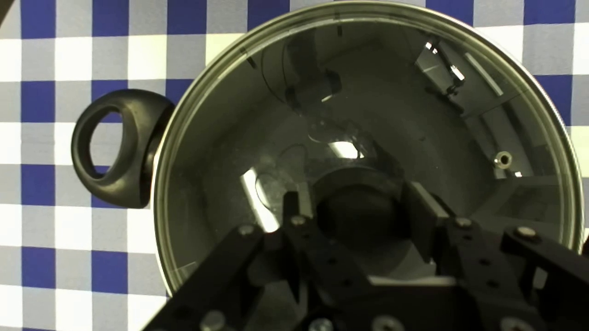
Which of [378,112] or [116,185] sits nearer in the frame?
[378,112]

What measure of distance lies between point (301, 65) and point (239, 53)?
4.0cm

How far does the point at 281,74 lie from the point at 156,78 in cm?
18.2

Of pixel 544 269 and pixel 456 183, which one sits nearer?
pixel 544 269

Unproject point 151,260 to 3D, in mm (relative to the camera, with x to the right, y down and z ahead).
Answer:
(-148, 98, 348)

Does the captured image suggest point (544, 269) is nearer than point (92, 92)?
Yes

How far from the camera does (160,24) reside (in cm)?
33.8

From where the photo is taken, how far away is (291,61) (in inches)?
8.49

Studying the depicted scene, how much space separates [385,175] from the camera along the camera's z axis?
0.171 meters

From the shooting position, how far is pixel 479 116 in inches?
7.97

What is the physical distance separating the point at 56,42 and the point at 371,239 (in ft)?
1.263

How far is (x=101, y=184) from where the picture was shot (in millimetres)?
232

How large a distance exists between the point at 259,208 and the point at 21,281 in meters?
0.329

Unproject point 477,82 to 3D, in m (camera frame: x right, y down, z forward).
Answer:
(0.108, -0.050, 0.200)

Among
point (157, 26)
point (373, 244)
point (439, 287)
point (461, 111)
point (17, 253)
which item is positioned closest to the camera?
point (439, 287)

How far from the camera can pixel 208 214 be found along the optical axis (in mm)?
226

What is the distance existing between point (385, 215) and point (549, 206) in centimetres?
11.0

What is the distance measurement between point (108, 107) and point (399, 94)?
192 mm

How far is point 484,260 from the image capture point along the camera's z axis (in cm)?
9.8

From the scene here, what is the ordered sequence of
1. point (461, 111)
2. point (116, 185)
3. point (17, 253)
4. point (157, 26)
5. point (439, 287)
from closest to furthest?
point (439, 287)
point (461, 111)
point (116, 185)
point (157, 26)
point (17, 253)

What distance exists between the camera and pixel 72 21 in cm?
35.2

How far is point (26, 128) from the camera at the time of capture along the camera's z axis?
1.195 feet

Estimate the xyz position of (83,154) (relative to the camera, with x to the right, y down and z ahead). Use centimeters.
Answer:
(-14.5, -0.8, 23.2)
